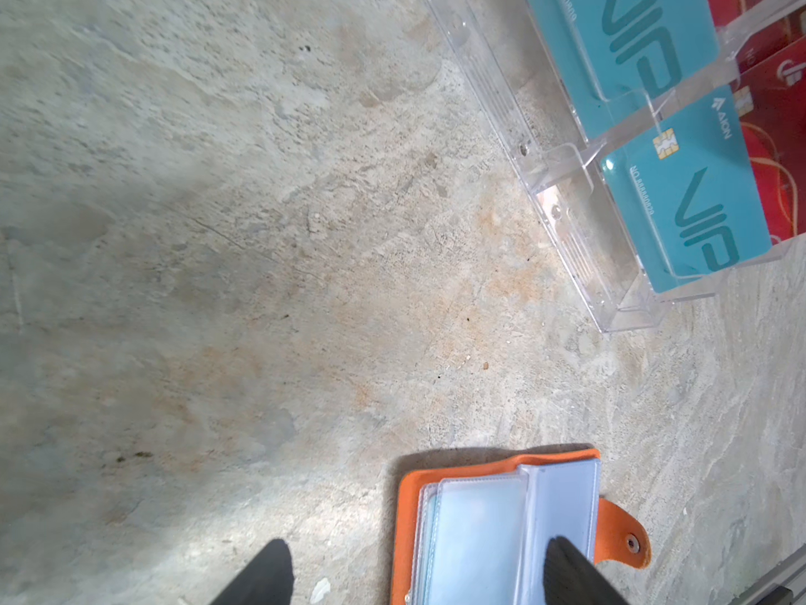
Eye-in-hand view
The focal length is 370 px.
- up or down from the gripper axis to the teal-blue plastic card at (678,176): up
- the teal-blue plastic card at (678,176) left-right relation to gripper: right
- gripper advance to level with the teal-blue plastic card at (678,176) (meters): 0.140
